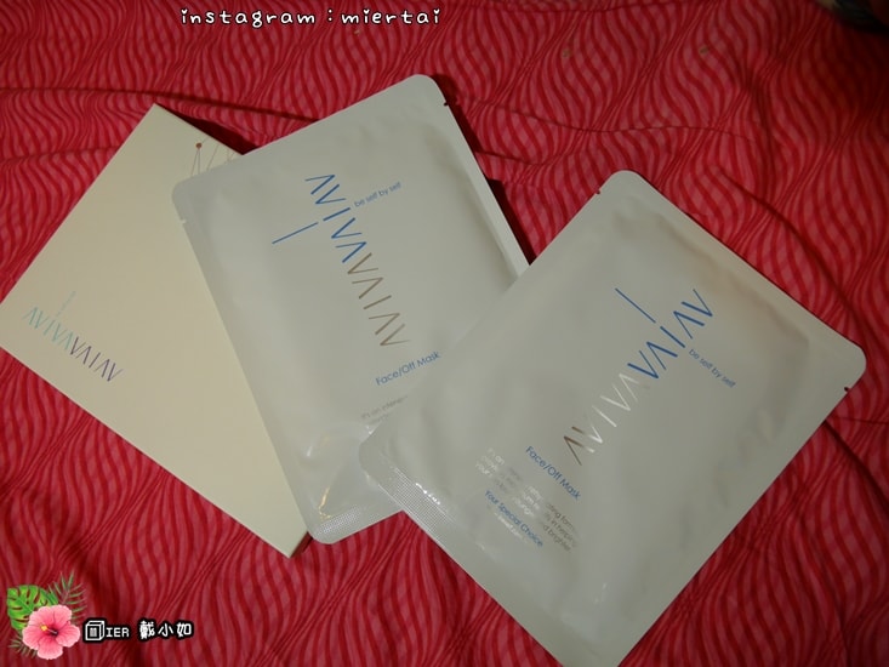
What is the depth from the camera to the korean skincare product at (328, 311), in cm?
27.3
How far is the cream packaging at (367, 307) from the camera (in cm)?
27.3
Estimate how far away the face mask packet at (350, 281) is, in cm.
27.3
